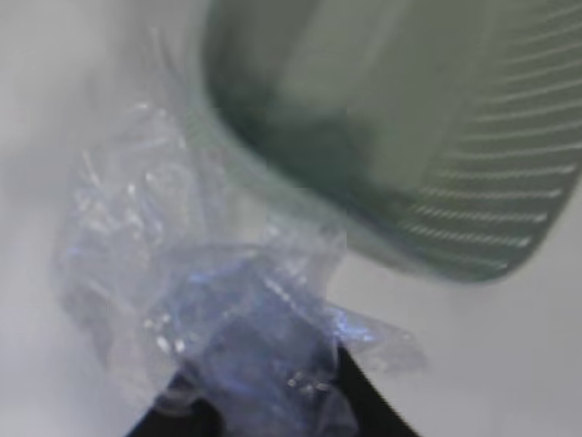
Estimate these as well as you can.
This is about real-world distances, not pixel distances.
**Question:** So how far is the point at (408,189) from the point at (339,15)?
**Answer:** 9.0 cm.

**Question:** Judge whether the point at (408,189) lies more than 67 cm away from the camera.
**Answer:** No.

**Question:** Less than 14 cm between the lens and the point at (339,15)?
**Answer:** No.

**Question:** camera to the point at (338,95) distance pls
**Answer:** 29.6 cm.

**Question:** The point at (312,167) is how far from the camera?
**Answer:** 29.0 cm.

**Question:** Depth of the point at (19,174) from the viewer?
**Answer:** 25.2 cm.

